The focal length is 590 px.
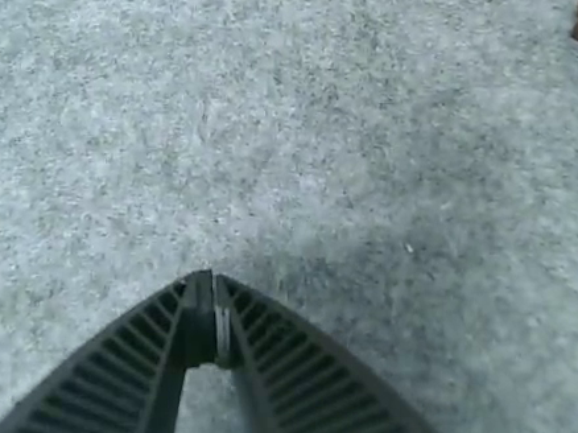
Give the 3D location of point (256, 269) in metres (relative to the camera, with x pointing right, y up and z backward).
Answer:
(-0.009, -0.015, -0.172)

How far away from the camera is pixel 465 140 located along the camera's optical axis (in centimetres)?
18.9

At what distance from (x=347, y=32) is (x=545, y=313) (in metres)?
0.107

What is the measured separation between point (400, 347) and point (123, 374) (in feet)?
0.292

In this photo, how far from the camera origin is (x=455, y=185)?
18.3cm

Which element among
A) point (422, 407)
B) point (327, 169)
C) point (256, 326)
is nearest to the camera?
point (256, 326)

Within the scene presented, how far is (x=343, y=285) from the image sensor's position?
0.563 ft

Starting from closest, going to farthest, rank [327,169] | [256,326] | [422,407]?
[256,326], [422,407], [327,169]

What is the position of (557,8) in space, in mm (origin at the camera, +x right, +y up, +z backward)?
(92, 72, -208)

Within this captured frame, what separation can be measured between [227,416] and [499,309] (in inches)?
3.14

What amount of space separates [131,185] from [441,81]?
10.5 centimetres

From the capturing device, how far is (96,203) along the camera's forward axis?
0.582 feet

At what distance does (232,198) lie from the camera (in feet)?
0.589

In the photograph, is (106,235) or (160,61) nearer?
(106,235)

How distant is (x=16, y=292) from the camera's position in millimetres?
167

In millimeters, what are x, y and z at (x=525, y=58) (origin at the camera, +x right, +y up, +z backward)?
(78, 52, -200)

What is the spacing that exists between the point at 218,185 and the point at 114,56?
0.061m

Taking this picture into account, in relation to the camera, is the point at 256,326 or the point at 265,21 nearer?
the point at 256,326

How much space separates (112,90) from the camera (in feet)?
0.628

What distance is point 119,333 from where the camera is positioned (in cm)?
10.9

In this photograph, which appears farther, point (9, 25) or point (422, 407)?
point (9, 25)

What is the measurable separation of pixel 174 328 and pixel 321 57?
0.120 metres

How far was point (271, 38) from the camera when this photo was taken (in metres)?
0.201
